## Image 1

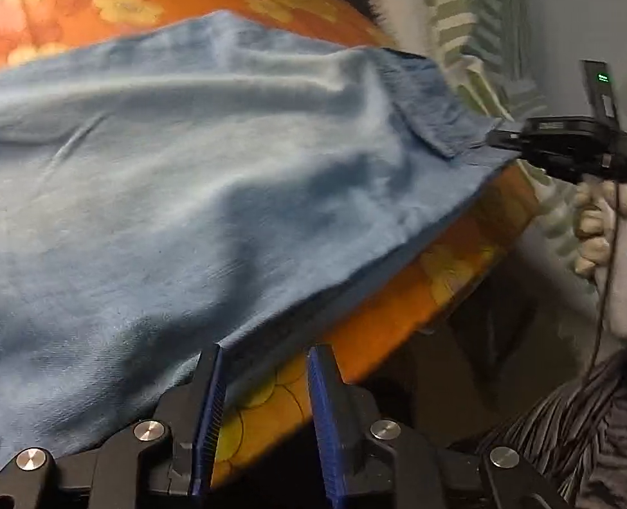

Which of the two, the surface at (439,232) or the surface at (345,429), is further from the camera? surface at (439,232)
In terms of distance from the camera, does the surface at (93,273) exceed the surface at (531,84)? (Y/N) N
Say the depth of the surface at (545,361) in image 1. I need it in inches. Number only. 26.3
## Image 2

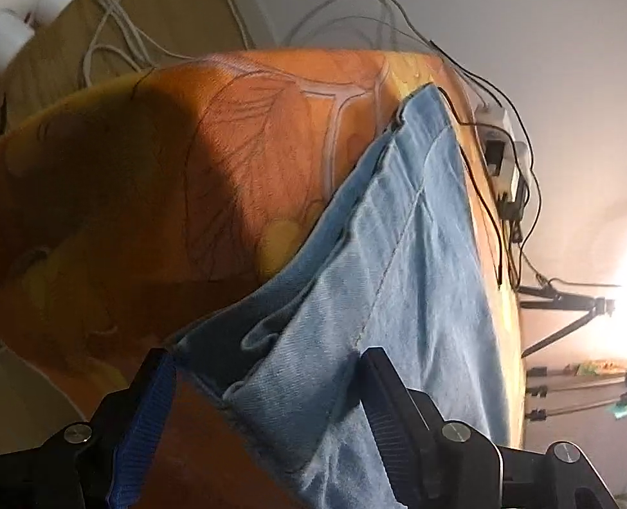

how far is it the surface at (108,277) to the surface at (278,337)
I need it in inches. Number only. 3.2
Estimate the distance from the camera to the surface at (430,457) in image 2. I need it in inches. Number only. 2.9
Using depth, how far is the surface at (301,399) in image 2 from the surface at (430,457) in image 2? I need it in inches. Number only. 1.4
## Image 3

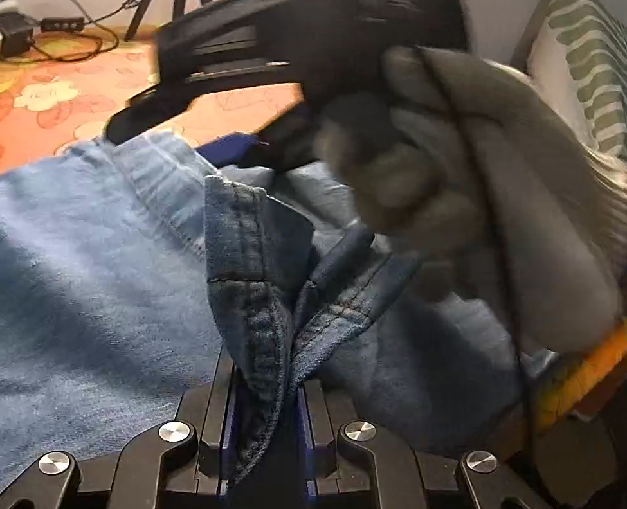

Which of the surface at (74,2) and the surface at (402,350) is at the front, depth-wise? surface at (402,350)
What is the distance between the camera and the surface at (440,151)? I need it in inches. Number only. 4.5
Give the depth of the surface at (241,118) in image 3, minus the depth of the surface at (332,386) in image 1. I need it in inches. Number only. 8.8
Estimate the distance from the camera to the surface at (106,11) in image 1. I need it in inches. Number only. 10.3
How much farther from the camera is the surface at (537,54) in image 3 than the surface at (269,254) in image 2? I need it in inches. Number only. 23.9
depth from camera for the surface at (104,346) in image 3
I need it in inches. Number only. 5.2
